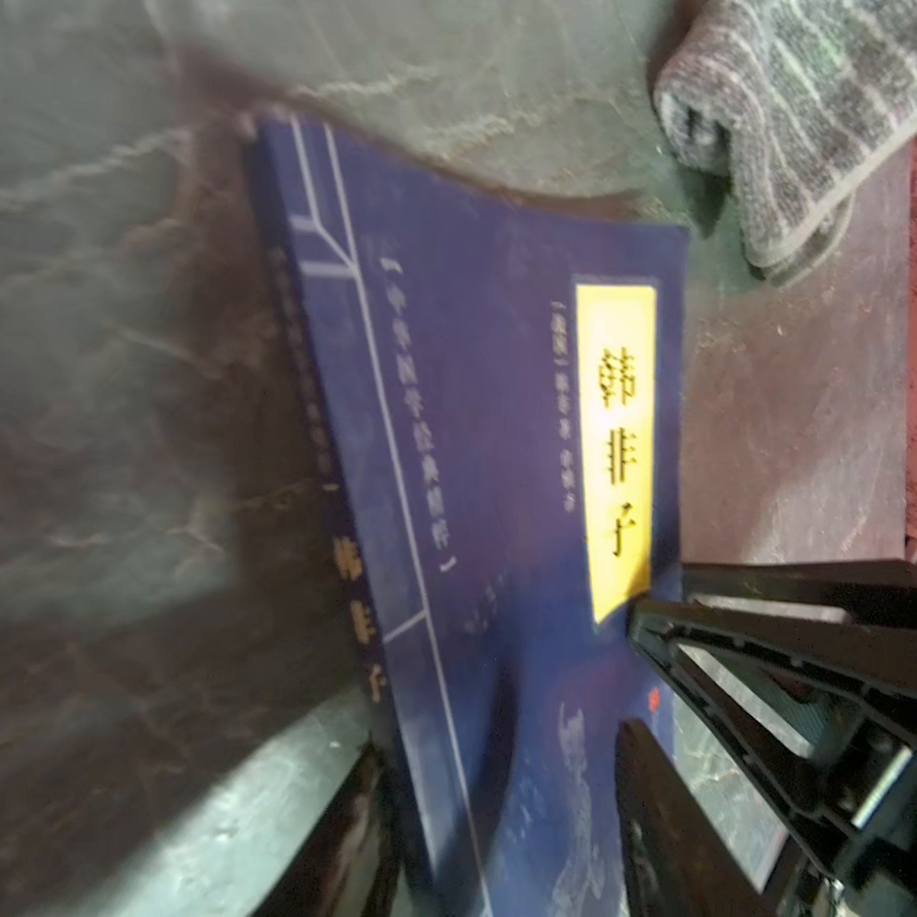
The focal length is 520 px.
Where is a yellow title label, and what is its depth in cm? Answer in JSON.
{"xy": [617, 310], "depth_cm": 15.1}
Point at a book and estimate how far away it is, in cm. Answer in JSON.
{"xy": [484, 319], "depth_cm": 11.5}
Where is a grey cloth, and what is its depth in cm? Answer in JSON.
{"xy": [795, 87], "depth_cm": 17.2}
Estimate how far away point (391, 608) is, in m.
0.101
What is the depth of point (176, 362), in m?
0.086
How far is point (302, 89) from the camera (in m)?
0.096
